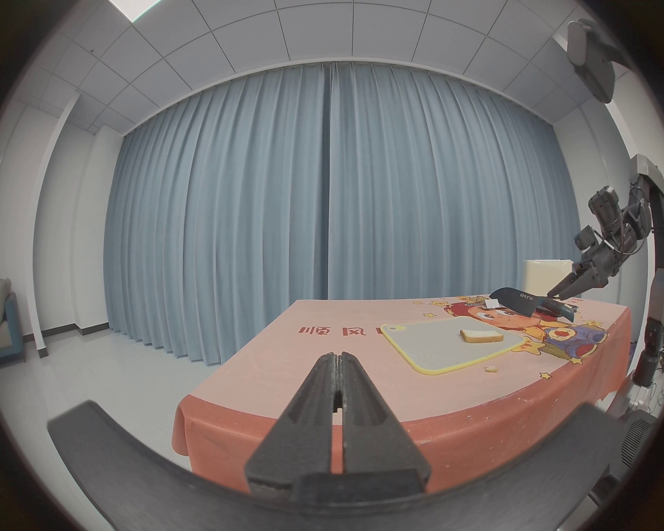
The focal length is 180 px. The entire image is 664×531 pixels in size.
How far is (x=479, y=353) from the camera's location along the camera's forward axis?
220mm

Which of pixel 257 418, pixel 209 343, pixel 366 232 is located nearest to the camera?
pixel 257 418

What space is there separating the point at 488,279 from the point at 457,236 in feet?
1.46

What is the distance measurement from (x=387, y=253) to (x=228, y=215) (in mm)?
1223

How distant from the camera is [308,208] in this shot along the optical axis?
1.18 metres

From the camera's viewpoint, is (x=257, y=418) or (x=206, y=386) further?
(x=206, y=386)

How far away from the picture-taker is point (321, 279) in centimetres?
119.2

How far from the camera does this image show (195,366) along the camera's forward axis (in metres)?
1.18

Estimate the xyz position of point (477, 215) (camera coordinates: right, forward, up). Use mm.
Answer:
(1129, 1121, 384)

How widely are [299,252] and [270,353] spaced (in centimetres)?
95.9

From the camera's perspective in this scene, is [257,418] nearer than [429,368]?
Yes

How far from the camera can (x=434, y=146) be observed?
1109 millimetres

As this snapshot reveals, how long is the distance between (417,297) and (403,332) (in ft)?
3.00

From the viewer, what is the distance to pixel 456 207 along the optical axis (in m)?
1.13

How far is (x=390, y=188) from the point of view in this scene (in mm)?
1148

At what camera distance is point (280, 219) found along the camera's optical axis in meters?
1.21

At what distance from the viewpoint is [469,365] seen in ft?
0.65

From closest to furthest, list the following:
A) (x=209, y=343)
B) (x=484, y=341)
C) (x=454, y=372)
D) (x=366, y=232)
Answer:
1. (x=454, y=372)
2. (x=484, y=341)
3. (x=366, y=232)
4. (x=209, y=343)

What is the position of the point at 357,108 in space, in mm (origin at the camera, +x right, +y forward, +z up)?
(209, 1142, 1261)

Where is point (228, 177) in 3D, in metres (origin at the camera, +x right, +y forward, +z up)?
(-0.834, 1.247, 0.711)

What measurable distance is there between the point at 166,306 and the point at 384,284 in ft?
6.23

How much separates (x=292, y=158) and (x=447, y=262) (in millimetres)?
1346
